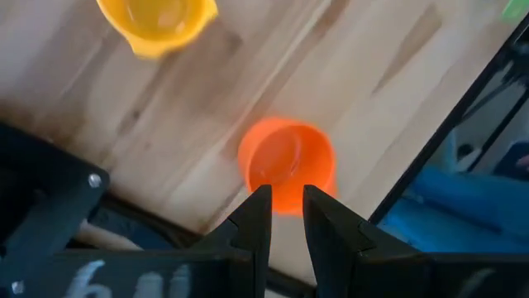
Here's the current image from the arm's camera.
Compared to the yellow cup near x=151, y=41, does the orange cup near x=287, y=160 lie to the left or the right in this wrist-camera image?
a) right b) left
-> a)
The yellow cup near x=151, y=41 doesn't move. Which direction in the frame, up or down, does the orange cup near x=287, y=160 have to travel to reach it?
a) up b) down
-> a)
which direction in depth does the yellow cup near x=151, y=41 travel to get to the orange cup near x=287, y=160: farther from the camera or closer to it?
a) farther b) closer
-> a)
